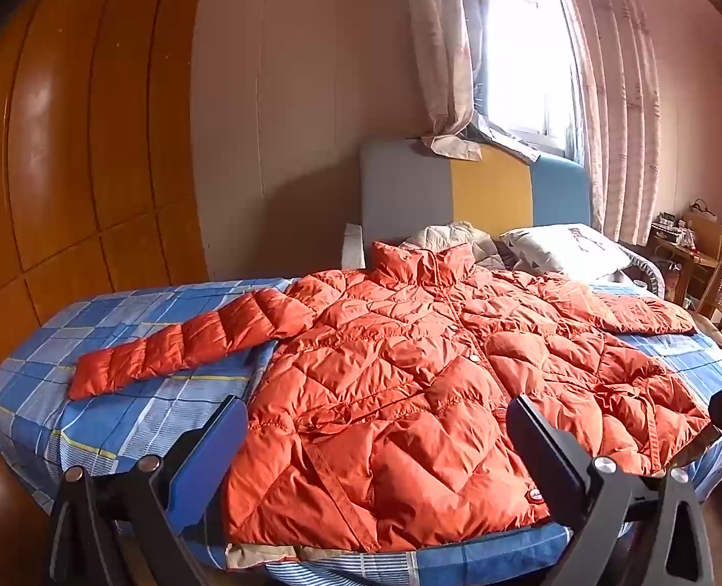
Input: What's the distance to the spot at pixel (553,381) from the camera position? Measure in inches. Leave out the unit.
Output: 11.5
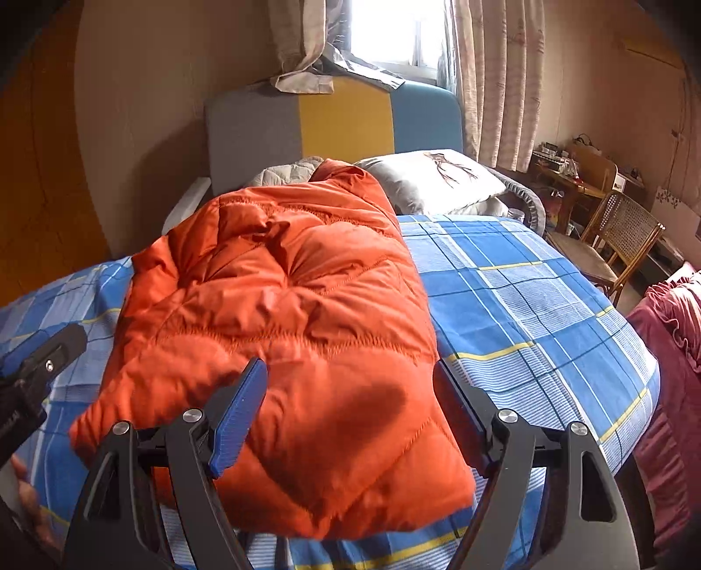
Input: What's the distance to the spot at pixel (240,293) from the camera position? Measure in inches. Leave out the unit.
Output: 5.6
